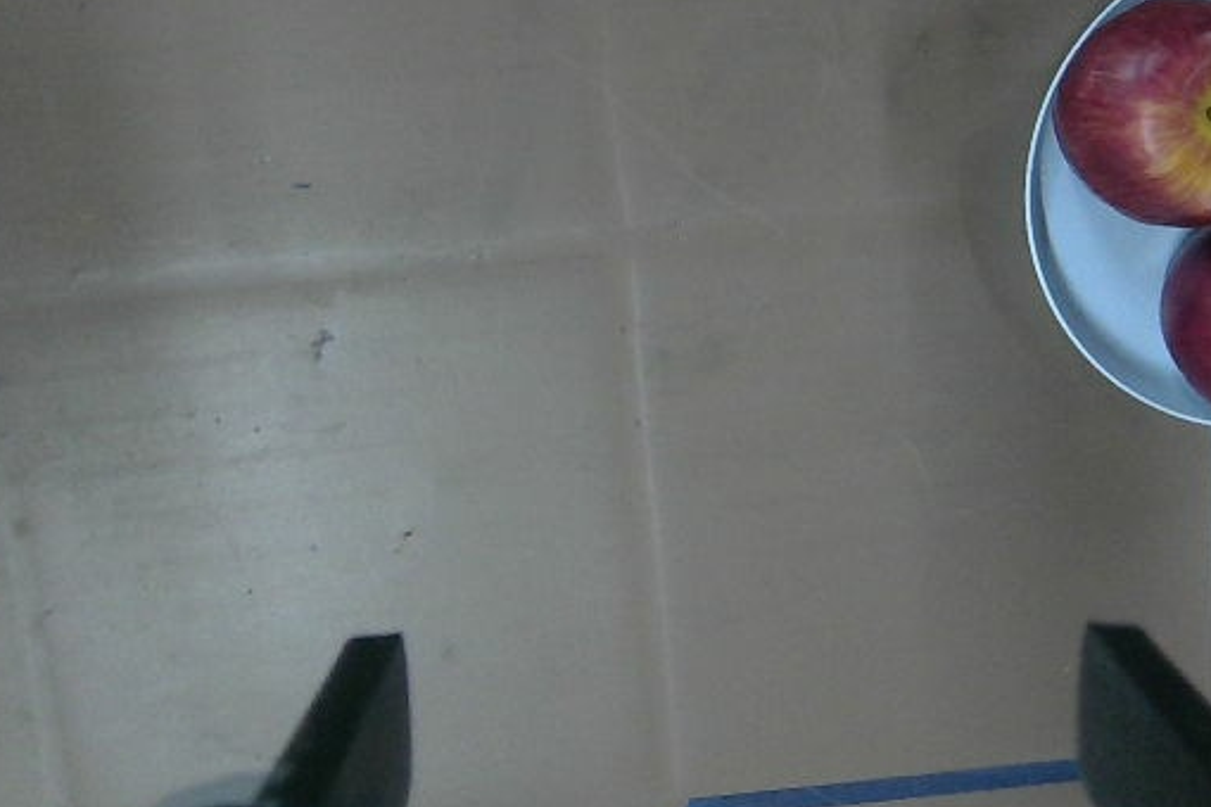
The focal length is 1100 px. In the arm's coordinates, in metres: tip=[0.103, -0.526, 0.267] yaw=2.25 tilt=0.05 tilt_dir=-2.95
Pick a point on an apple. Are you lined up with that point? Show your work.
Apple: pixel (1181, 103)
Spot straight below the gripper: (675, 374)
Error right in the image ≈ 0.159 m
Error up in the image ≈ 0.095 m
Image right, in the arm's axes = (cos(yaw), sin(yaw)) = (cos(2.25), sin(2.25)) = (-0.628, 0.778)
Image up, in the arm's axes = (-sin(yaw), cos(yaw)) = (-0.778, -0.628)
Move = error right × image right + error up × image up = 0.159 × (-0.628, 0.778) + 0.095 × (-0.778, -0.628) = (-0.174, 0.064) m
New position = tip + move = (0.103, -0.526) + (-0.174, 0.064) = (-0.071, -0.462) m
Length of the move = √((-0.174)² + 0.064²) = 0.185 m
Lined up (within 0.02 m)? 0.185 ≥ 0.02, so no
